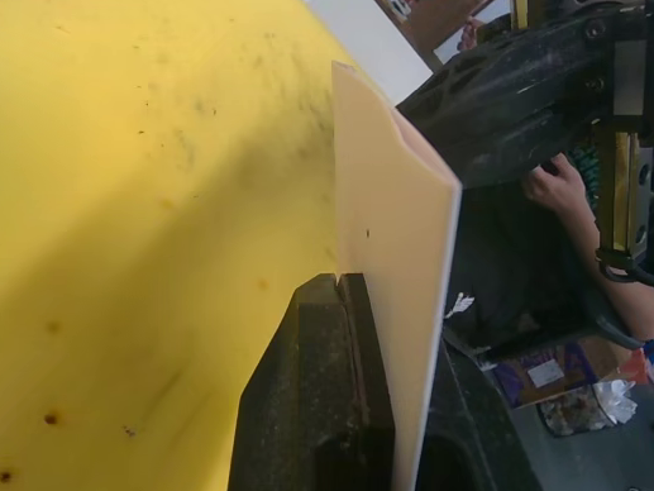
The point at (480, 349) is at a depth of 41 inches.
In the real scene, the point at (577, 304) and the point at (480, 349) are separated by 8 inches, point to point.
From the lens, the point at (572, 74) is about 5 inches away.
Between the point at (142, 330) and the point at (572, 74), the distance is 5 inches.
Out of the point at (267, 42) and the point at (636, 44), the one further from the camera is the point at (267, 42).
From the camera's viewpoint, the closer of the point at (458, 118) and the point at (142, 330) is the point at (458, 118).
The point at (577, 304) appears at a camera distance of 36 inches.
